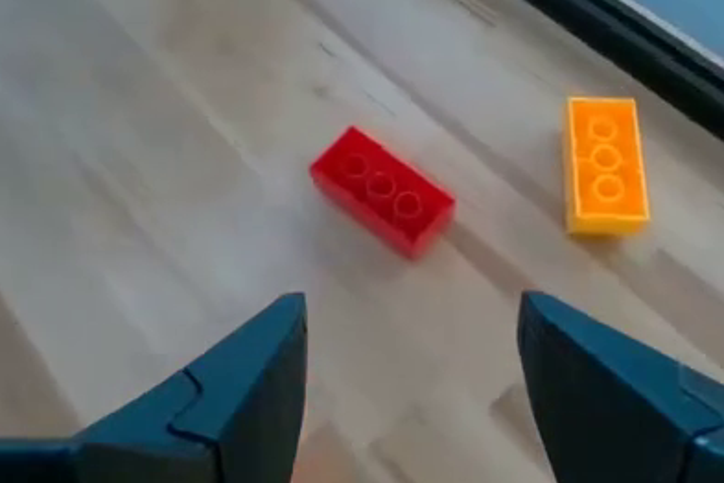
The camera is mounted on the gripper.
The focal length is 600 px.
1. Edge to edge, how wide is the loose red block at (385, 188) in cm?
Approx. 3.5 centimetres
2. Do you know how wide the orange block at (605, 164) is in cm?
Approx. 3.5 centimetres
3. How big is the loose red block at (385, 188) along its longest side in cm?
Approx. 6.5 centimetres
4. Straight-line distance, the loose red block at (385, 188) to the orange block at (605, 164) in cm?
Approx. 10.4 centimetres
